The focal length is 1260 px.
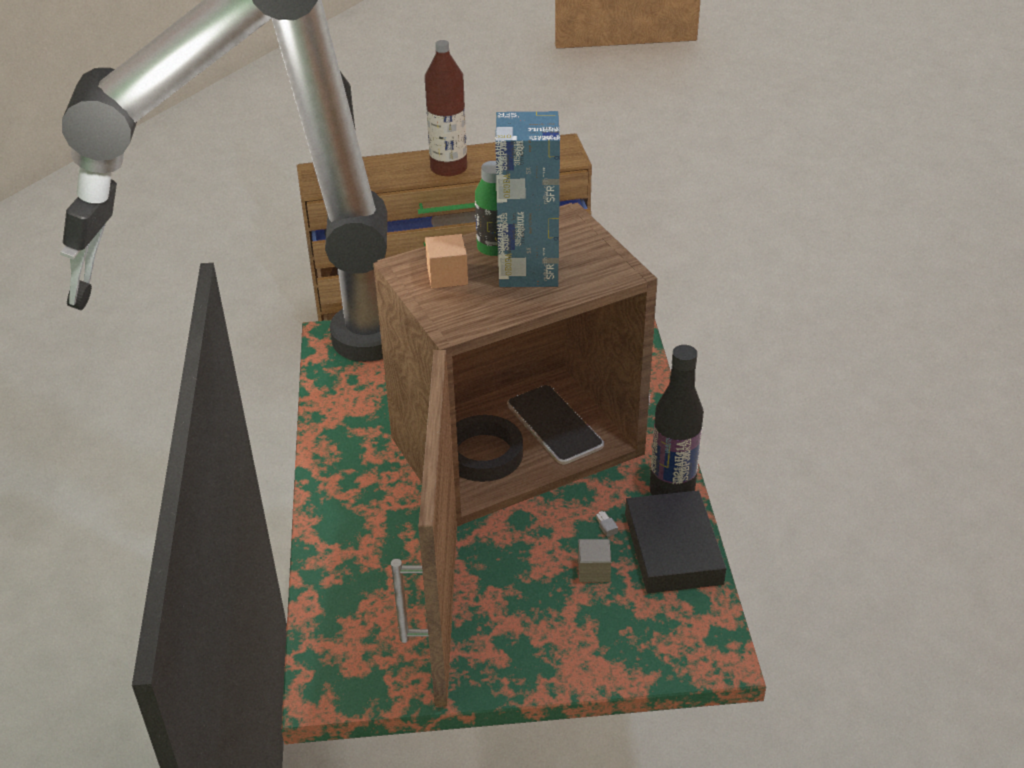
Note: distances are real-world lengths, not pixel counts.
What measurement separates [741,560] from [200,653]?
51.86 inches

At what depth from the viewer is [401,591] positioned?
1.320 m

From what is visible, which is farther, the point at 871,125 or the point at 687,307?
the point at 871,125

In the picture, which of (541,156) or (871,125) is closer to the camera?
(541,156)

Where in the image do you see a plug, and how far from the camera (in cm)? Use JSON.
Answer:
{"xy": [607, 524], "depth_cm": 160.1}

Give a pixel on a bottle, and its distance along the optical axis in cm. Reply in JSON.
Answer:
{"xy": [677, 428], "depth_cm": 155.6}

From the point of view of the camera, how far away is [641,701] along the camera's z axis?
1420mm

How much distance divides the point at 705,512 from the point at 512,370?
0.361m

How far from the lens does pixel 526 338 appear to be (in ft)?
5.780

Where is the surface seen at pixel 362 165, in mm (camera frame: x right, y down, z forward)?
(-203, -297, 1719)

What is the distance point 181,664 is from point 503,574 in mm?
394

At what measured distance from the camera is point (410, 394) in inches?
62.82

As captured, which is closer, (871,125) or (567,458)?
(567,458)

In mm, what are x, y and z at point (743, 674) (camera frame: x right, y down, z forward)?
(263, 330, 1437)

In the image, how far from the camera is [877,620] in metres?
2.449

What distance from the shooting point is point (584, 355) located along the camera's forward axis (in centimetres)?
175.9

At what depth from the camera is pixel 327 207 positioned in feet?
5.720

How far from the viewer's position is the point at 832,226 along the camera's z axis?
350.5 cm

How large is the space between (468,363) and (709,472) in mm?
1164
